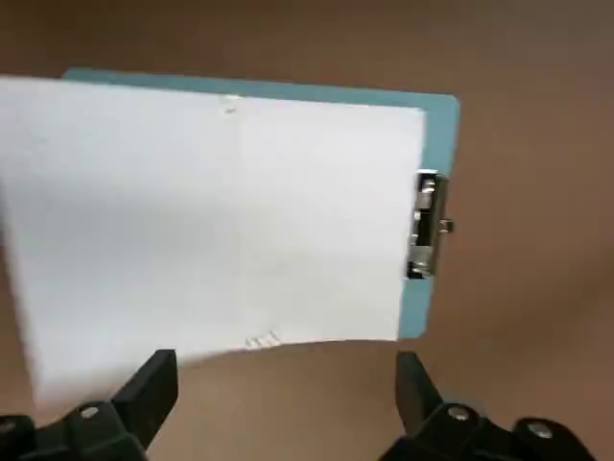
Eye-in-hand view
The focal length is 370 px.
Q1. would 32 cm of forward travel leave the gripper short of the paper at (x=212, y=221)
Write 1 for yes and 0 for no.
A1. 0

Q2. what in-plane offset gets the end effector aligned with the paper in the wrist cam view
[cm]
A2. 7.4 cm to the left, 4.3 cm up.

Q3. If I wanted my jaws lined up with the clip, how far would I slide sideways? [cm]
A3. 10.5 cm to the right.

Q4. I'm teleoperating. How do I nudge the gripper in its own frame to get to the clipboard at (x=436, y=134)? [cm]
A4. 11.2 cm to the right, 11.4 cm up, 16.9 cm forward.

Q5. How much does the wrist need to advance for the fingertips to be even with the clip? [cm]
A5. Roughly 17.3 cm.

